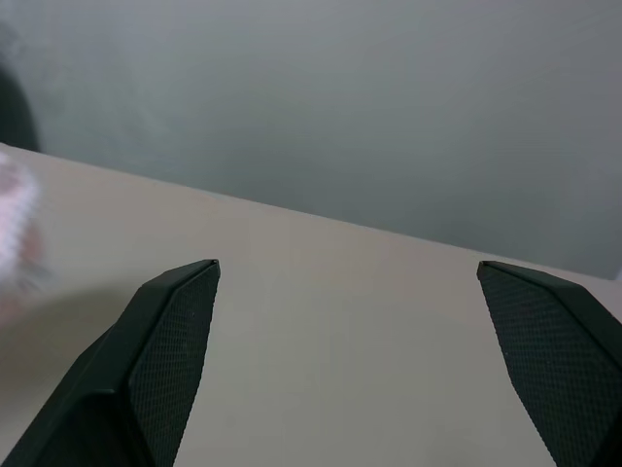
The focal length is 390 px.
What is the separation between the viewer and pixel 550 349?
73 millimetres

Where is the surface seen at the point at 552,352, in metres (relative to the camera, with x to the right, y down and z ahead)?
(0.047, 0.023, 0.073)

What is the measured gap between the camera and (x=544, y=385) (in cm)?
7.5

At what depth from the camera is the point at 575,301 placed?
0.234 ft

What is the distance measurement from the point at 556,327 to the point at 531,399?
0.062 ft

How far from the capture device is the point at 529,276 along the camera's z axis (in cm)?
8.3

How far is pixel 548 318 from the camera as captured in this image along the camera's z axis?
74 millimetres

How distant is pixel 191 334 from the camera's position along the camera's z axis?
82mm

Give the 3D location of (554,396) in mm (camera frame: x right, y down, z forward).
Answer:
(47, 31, 72)

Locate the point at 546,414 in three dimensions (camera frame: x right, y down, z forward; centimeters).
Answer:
(4.7, 3.6, 7.4)

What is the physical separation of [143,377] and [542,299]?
0.245 ft

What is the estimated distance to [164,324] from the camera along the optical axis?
0.068 metres

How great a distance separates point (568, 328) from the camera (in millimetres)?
68

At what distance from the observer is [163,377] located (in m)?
0.067
